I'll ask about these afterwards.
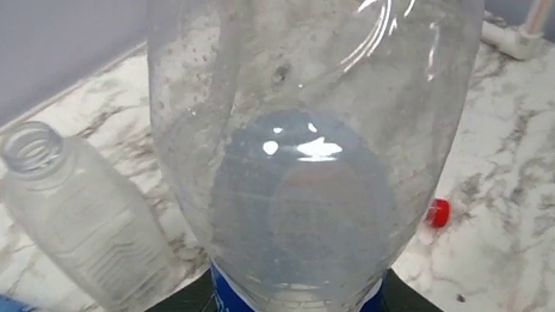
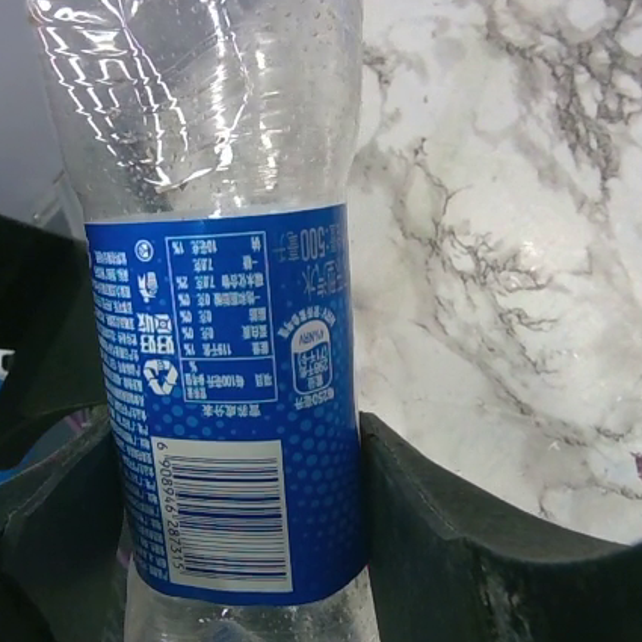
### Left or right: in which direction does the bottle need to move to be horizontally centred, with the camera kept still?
right

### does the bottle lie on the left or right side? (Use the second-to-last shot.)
left

